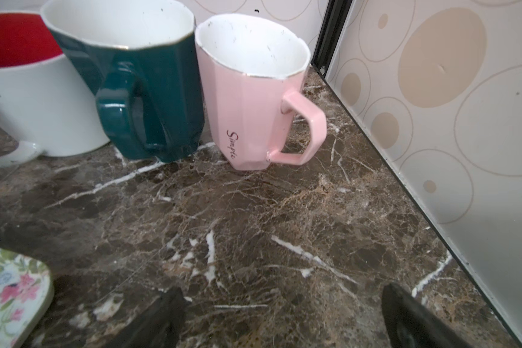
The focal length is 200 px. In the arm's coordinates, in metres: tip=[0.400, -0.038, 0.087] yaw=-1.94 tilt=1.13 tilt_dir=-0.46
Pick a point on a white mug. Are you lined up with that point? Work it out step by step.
White mug: at (46, 112)
Where the gripper would land if it went straight down: (265, 315)
Gap right in the image ≈ -0.180 m
Gap up in the image ≈ 0.118 m
Image right, in the arm's axes = (cos(yaw), sin(yaw)) = (cos(-1.94), sin(-1.94)) = (-0.361, -0.933)
Image up, in the arm's axes = (-sin(yaw), cos(yaw)) = (0.933, -0.361)
Move = gap right · image right + gap up · image up = -0.180 · (-0.361, -0.933) + 0.118 · (0.933, -0.361) = (0.175, 0.125) m
New position = tip + move = (0.400, -0.038) + (0.175, 0.125) = (0.575, 0.087) m
Length of the move = √(0.175² + 0.125²) = 0.215 m
Lined up (within 0.02 m)? 0.215 ≥ 0.02, so no
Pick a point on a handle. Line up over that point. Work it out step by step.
Handle: at (296, 101)
Where the gripper would land if it went straight down: (265, 315)
Gap right in the image ≈ 0.006 m
Gap up in the image ≈ 0.107 m
Image right, in the arm's axes = (cos(yaw), sin(yaw)) = (cos(-1.94), sin(-1.94)) = (-0.361, -0.933)
Image up, in the arm's axes = (-sin(yaw), cos(yaw)) = (0.933, -0.361)
Move = gap right · image right + gap up · image up = 0.006 · (-0.361, -0.933) + 0.107 · (0.933, -0.361) = (0.098, -0.044) m
New position = tip + move = (0.400, -0.038) + (0.098, -0.044) = (0.498, -0.082) m
Length of the move = √(0.098² + (-0.044)²) = 0.107 m
Lined up to begin with (within 0.02 m)? 0.107 ≥ 0.02, so no
